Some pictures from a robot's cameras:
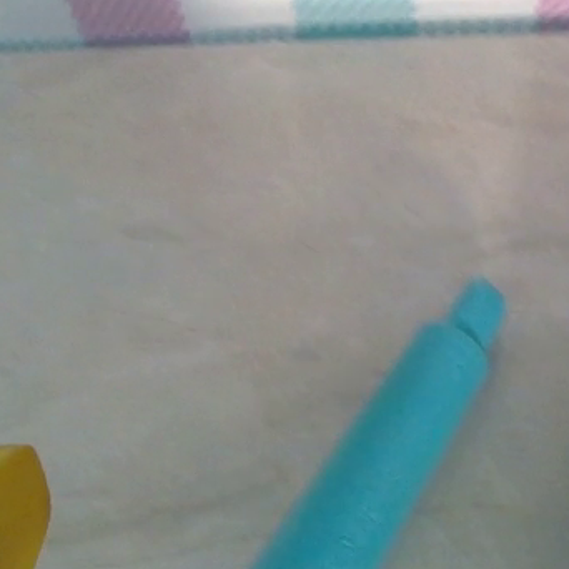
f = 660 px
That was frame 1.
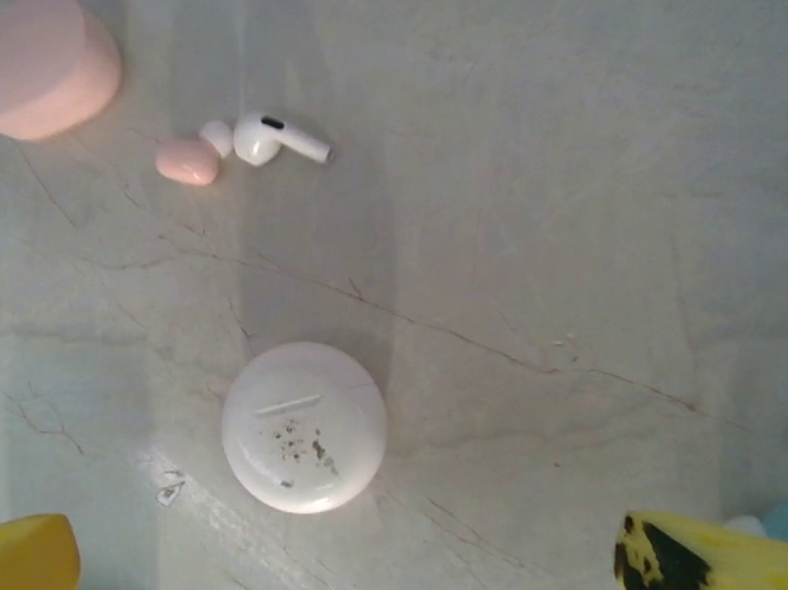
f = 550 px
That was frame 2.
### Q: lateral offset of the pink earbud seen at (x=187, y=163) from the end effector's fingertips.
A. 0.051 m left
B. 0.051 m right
A.

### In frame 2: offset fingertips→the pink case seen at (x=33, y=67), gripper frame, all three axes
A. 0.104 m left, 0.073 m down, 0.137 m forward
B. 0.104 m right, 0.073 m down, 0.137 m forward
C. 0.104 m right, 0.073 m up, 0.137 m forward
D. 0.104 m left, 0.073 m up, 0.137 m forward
D.

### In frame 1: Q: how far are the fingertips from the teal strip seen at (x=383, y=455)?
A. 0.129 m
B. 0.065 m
A.

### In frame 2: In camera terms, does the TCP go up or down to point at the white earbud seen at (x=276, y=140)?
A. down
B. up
B.

